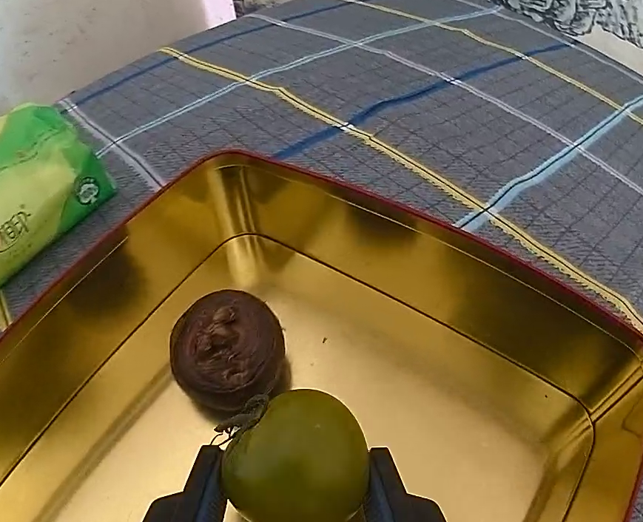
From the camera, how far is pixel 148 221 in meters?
0.156

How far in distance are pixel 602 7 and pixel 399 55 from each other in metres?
0.340

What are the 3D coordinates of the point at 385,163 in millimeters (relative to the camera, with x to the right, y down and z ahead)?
(35, -54, 245)

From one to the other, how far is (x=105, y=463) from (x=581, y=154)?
307 millimetres

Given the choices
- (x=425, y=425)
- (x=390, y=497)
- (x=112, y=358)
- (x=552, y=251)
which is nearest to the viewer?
(x=390, y=497)

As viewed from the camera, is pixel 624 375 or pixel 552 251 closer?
pixel 624 375

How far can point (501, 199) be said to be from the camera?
222 millimetres

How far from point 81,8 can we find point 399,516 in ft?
3.253

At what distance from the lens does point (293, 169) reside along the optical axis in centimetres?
16.1

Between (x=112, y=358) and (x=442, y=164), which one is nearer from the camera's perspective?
(x=112, y=358)

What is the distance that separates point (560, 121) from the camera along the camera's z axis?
0.280 meters

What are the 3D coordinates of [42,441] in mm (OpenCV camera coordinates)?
(-109, 67, 142)

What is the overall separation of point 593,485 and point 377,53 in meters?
0.341

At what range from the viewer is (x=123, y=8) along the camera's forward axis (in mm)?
792

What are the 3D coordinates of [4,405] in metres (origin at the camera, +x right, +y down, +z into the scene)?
(-0.110, 0.046, 0.125)

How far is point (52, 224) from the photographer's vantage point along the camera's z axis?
207 mm

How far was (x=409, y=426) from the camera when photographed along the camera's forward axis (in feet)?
0.480

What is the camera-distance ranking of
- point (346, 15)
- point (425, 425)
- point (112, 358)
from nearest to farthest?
point (425, 425)
point (112, 358)
point (346, 15)

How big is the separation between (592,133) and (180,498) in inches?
12.76

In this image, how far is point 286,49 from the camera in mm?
366

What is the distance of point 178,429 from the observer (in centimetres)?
14.9

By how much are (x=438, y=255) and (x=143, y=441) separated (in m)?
0.122

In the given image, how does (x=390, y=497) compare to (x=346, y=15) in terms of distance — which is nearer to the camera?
(x=390, y=497)
